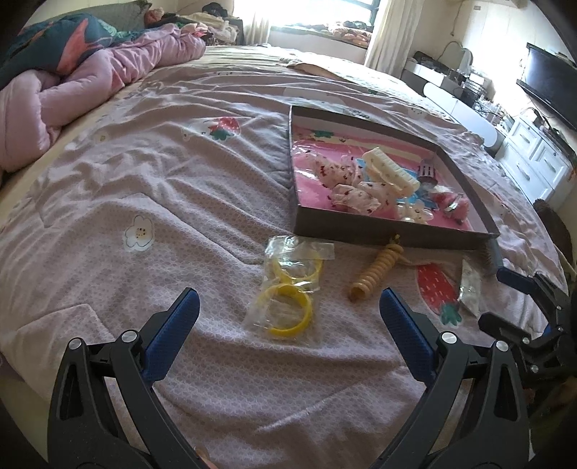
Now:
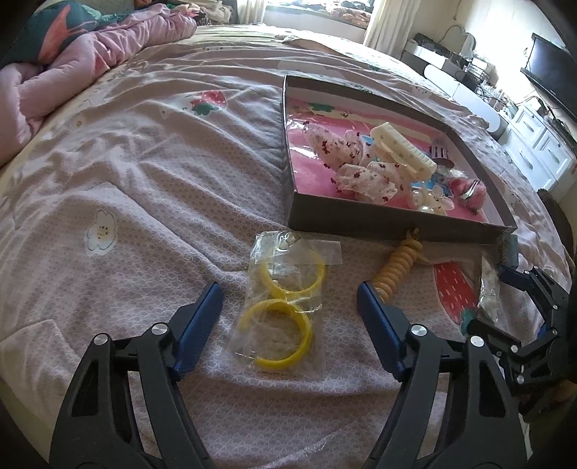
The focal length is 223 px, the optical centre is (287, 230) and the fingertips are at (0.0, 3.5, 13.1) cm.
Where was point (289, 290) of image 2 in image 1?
[295, 277]
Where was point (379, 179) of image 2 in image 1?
[364, 196]
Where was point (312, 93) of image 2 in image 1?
[314, 121]
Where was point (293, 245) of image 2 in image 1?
[297, 246]
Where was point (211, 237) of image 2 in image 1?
[234, 239]
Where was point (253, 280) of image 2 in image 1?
[267, 270]
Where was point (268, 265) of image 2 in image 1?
[279, 259]
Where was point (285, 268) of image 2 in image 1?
[291, 261]
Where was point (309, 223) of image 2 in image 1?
[310, 230]
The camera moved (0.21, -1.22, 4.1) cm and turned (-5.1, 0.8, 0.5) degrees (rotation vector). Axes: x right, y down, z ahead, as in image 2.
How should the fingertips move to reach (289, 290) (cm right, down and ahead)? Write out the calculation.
In image 1: (295, 277)
Lens distortion: small
Without the rotation = (295, 277) rotated by (5.1, -0.8, -0.5) degrees = (292, 257)
Shift in y = 257 - 290 = -33 px
Pixels from centre = 257 - 230 = 27 px
Depth = (focal length * move down - pixels from centre * move ahead) / shift = (223 * (-1.22) - 27 * 4.1) / (-33) = (-272.06 - 110.7) / (-33) = -382.76 / (-33) = 11.6 cm
Right of the camera = (x - centre x) * depth / focal length = (289 - 287) * 11.6 / 223 = 0.1 cm
Down from the camera = (y - centre y) * depth / focal length = (290 - 230) * 11.6 / 223 = 3.1 cm
From the fingertips = (right, down, depth) - fingertips = (0.1, 3.1, 11.6) - (0.0, 3.5, 13.1) = (0.1, -0.4, -1.5) cm
If I closed now, would that point be between the fingertips? yes
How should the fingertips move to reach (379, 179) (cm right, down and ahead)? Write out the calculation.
In image 1: (364, 196)
Lens distortion: small
Without the rotation = (364, 196) rotated by (5.1, -0.8, -0.5) degrees = (361, 175)
Shift in x = 361 - 379 = -18 px
Pixels from centre = 361 - 287 = 74 px
Depth = (focal length * move right - pixels from centre * move ahead) / shift = (223 * 0.21 - 74 * 4.1) / (-18) = (46.83 - 303.4) / (-18) = -256.57 / (-18) = 14.3 cm
Right of the camera ≈ 6.3 cm
Down from the camera ≈ -3.5 cm
From the fingertips = (right, down, depth) - fingertips = (6.3, -3.5, 14.3) - (0.0, 3.5, 13.1) = (6.3, -7.0, 1.2) cm
If I closed now, would that point be between the fingertips? no
